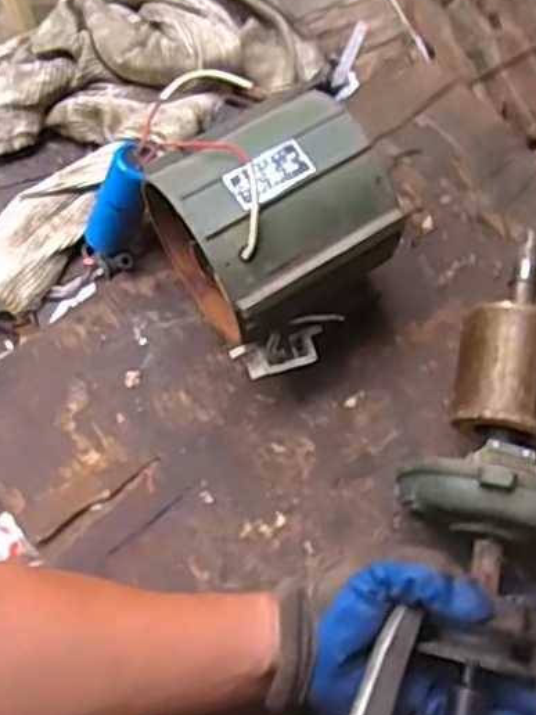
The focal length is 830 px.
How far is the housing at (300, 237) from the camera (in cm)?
55.5
